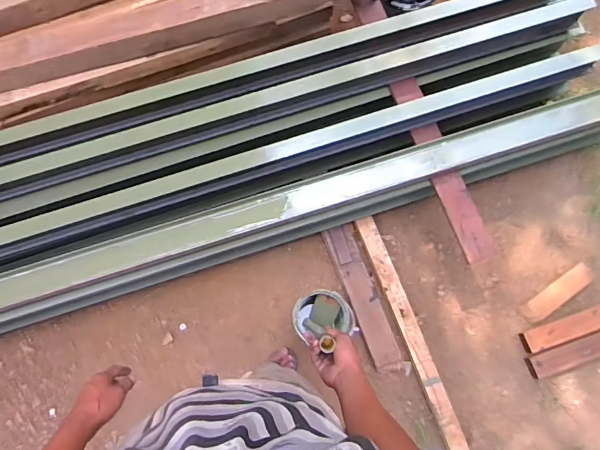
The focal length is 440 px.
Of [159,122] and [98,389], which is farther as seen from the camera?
[159,122]

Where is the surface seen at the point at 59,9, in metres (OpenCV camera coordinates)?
(-0.771, -0.690, 1.375)

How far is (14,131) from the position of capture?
1.454 meters

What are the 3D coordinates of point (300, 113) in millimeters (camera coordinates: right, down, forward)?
(1, -391, 1525)

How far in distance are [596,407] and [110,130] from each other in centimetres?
198.6

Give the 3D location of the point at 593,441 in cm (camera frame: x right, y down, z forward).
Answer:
(99.3, 73.3, 151.1)

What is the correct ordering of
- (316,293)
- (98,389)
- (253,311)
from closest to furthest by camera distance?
1. (98,389)
2. (316,293)
3. (253,311)

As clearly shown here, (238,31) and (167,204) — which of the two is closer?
(238,31)

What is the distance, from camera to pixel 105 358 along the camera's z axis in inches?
57.64

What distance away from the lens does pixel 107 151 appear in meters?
1.605

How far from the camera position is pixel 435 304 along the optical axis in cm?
154.0

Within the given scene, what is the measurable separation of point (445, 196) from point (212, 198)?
825 mm

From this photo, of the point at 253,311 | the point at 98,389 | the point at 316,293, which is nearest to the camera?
the point at 98,389

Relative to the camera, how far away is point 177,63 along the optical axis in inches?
57.05

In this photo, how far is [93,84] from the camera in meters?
1.437

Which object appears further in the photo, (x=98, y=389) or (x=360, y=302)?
(x=360, y=302)

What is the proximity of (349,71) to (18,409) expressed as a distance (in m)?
1.568

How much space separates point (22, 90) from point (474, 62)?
150.2 cm

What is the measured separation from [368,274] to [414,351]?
29.7 centimetres

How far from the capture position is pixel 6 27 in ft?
4.430

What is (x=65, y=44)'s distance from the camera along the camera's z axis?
1314 millimetres

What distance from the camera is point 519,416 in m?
1.478

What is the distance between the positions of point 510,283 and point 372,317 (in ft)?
1.831
